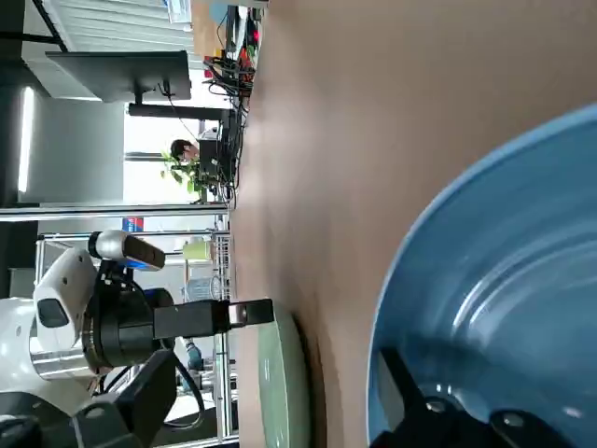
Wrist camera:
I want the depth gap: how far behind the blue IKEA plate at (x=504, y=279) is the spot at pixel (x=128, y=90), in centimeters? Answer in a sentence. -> The extra depth of the spot at pixel (x=128, y=90) over the blue IKEA plate at (x=504, y=279) is 97.4 centimetres.
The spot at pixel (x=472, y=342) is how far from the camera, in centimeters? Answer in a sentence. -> The picture puts the spot at pixel (x=472, y=342) at a depth of 12.4 centimetres.
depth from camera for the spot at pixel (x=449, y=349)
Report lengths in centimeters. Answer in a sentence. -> The estimated depth of the spot at pixel (x=449, y=349) from the camera is 13.2 centimetres.
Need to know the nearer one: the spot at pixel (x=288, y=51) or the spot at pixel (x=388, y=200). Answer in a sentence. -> Measured from the camera, the closer of the spot at pixel (x=288, y=51) and the spot at pixel (x=388, y=200) is the spot at pixel (x=388, y=200).
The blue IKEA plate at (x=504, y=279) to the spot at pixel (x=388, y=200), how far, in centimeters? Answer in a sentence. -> In the real scene, the blue IKEA plate at (x=504, y=279) and the spot at pixel (x=388, y=200) are separated by 8.1 centimetres, point to point.
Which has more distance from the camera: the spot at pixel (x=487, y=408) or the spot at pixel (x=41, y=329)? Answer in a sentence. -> Of the spot at pixel (x=41, y=329) and the spot at pixel (x=487, y=408), the more remote from the camera is the spot at pixel (x=41, y=329).
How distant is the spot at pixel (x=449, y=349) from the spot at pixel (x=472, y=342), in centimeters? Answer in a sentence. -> The vector from the spot at pixel (x=472, y=342) to the spot at pixel (x=449, y=349) has a length of 1.0 centimetres.
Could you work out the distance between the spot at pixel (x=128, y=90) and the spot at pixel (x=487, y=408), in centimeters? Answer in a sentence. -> The straight-line distance between the spot at pixel (x=128, y=90) and the spot at pixel (x=487, y=408) is 122.1 centimetres.
